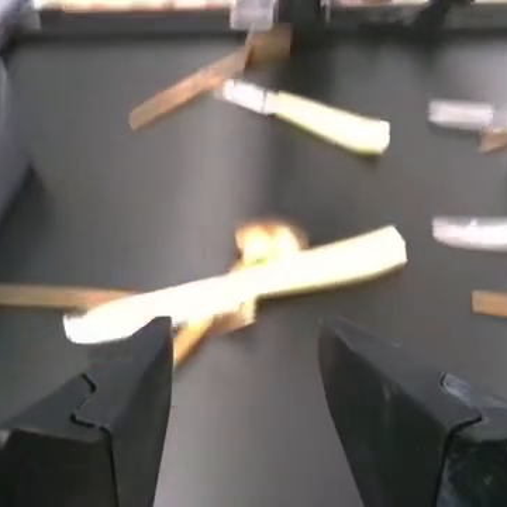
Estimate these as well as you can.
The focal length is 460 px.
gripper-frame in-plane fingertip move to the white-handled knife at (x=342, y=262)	0.08 m right, 0.05 m down
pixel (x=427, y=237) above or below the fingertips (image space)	above
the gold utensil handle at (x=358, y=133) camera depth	0.39 m
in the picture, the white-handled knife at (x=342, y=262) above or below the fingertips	above
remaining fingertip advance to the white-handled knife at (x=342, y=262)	0.17 m
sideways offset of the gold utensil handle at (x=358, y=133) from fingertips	0.12 m right
